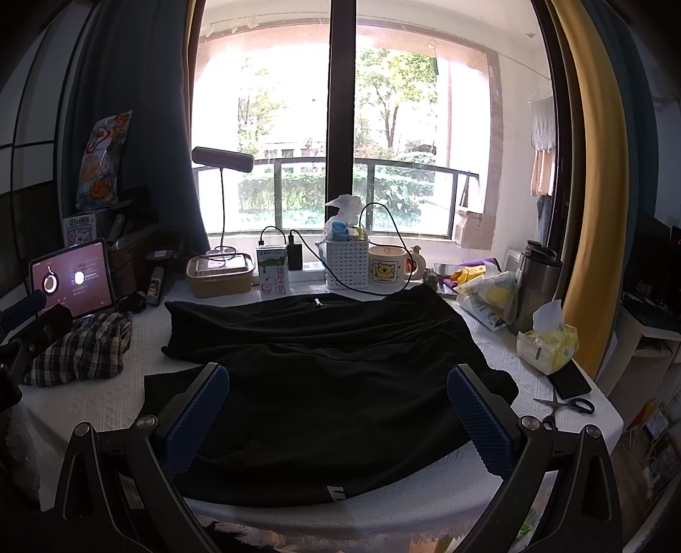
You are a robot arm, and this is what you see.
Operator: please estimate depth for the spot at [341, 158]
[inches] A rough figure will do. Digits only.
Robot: 24
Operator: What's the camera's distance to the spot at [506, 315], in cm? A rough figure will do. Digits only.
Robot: 41
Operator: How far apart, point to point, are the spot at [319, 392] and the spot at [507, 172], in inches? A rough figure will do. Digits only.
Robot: 93
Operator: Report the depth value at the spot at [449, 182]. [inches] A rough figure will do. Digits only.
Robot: 80
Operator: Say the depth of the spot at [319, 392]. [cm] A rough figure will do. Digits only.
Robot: 30
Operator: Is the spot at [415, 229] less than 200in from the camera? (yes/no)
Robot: yes
